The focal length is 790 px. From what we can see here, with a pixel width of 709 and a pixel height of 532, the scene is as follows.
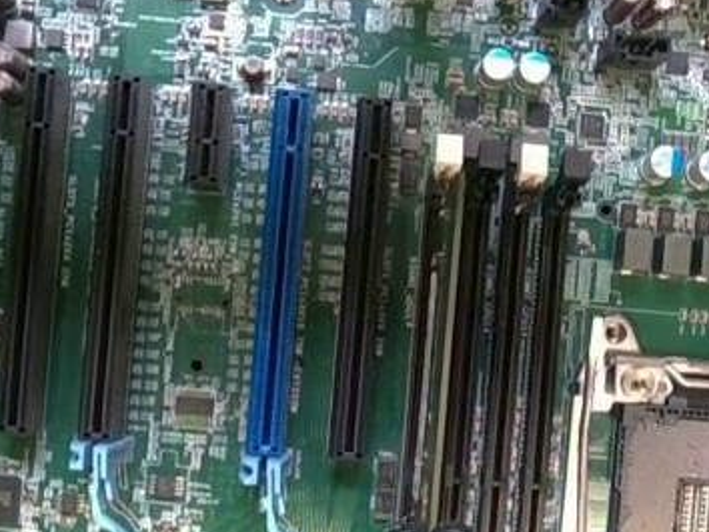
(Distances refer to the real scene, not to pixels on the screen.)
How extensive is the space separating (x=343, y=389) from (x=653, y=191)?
0.098 m

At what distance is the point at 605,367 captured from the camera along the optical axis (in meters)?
0.205

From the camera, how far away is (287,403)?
7.84 inches

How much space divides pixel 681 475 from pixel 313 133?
0.433 feet

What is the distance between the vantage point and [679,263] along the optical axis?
204mm

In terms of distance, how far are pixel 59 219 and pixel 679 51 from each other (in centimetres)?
16.9

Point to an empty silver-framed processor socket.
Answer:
(703,477)

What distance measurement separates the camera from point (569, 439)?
0.664 feet

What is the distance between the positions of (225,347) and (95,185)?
53mm

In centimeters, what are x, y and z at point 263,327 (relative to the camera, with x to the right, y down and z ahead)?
(-2.2, 1.5, 19.5)

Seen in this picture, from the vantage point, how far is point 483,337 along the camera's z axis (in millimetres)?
203

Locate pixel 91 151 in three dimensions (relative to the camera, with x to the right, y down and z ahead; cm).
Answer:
(-6.7, -2.9, 20.5)

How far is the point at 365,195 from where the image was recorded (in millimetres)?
200

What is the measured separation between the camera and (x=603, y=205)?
0.210 m

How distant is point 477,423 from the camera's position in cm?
20.0
